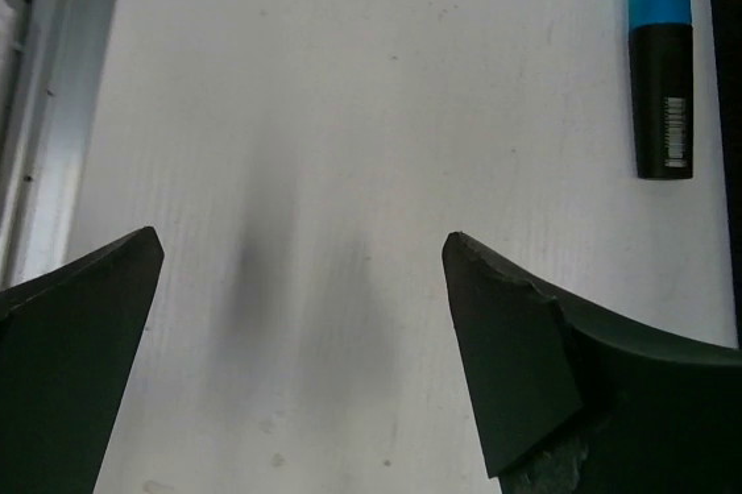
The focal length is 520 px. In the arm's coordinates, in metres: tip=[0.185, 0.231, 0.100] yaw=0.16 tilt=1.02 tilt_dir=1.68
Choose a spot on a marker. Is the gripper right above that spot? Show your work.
Marker: at (662, 73)
Where the gripper would land: (291, 247)
Gap right in the image ≈ 0.171 m
Gap up in the image ≈ 0.083 m
Image right, in the arm's axes = (cos(yaw), sin(yaw)) = (cos(0.16), sin(0.16)) = (0.987, 0.159)
Image up, in the arm's axes = (-sin(yaw), cos(yaw)) = (-0.159, 0.987)
Move = gap right · image right + gap up · image up = 0.171 · (0.987, 0.159) + 0.083 · (-0.159, 0.987) = (0.156, 0.109) m
Target = tip + move = (0.185, 0.231) + (0.156, 0.109) = (0.341, 0.340) m
Distance to move = √(0.156² + 0.109²) = 0.190 m
Lined up (within 0.02 m)? 0.190 ≥ 0.02, so no
